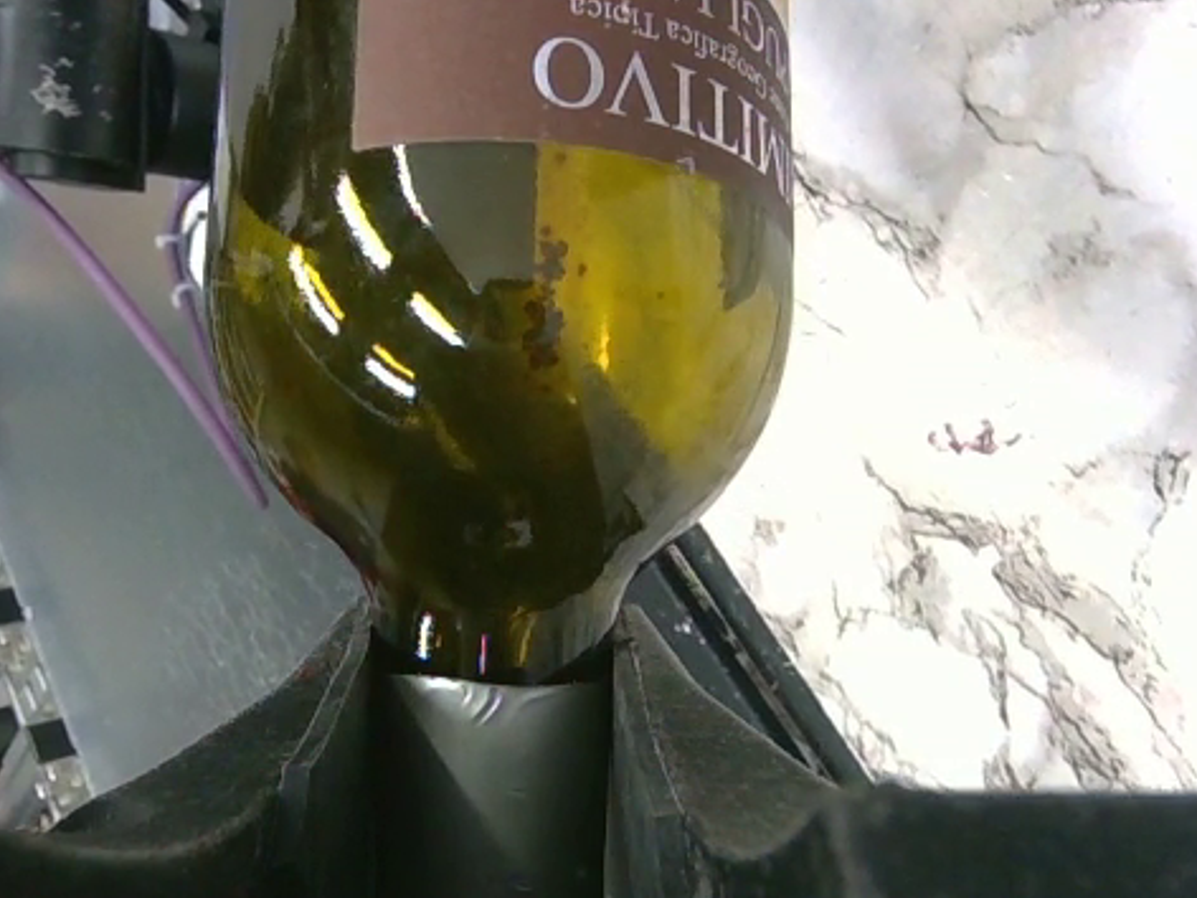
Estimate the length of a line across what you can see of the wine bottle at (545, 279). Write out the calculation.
Actual span ≈ 6.6 cm
Opposite edges: (211, 279), (789, 279)
Span in the image = 789 − 211 = 578 px
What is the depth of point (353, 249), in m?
0.099
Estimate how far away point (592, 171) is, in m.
0.099
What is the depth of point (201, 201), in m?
0.534
